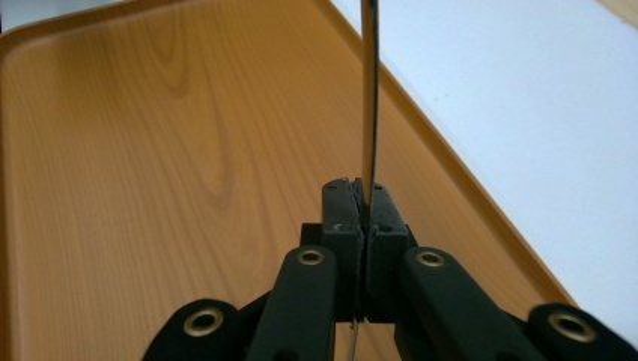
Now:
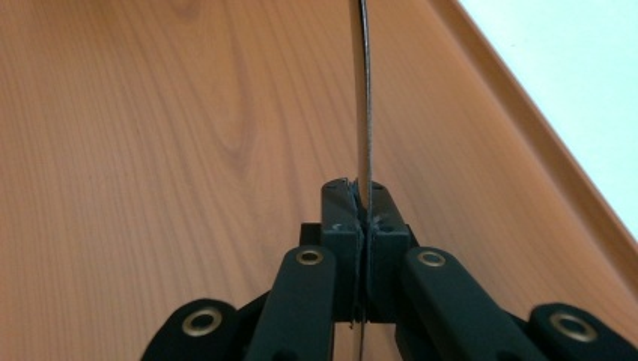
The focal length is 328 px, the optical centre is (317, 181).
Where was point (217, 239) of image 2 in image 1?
[206, 266]
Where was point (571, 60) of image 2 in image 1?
[480, 109]
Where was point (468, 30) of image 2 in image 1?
[398, 92]
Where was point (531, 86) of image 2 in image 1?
[451, 130]
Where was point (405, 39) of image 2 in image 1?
[350, 101]
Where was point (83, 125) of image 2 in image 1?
[97, 183]
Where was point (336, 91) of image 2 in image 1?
[297, 144]
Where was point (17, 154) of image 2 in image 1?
[45, 208]
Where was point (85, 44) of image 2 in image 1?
[98, 119]
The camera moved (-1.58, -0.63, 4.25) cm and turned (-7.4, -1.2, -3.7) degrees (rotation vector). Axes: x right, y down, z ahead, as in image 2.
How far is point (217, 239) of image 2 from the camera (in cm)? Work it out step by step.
In image 1: (206, 266)
Lens distortion: small
Corrected for the turn = (206, 266) rotated by (7.4, 1.2, 3.7) degrees = (212, 215)
Parallax in y = 215 - 239 = -24 px
Pixels from centre = 215 - 181 = 34 px
Depth = (focal length × move down - pixels from centre × move ahead) / parallax = (328 × (-0.63) - 34 × 4.25) / (-24) = (-206.64 - 144.5) / (-24) = -351.14 / (-24) = 14.6 cm
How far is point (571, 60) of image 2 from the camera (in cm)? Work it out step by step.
In image 1: (480, 109)
Lens distortion: small
Corrected for the turn = (480, 109) rotated by (7.4, 1.2, 3.7) degrees = (501, 74)
Parallax in x = 501 - 571 = -70 px
Pixels from centre = 501 - 317 = 184 px
Depth = (focal length × move right - pixels from centre × move ahead) / parallax = (328 × (-1.58) - 184 × 4.25) / (-70) = (-518.24 - 782) / (-70) = -1300.24 / (-70) = 18.6 cm
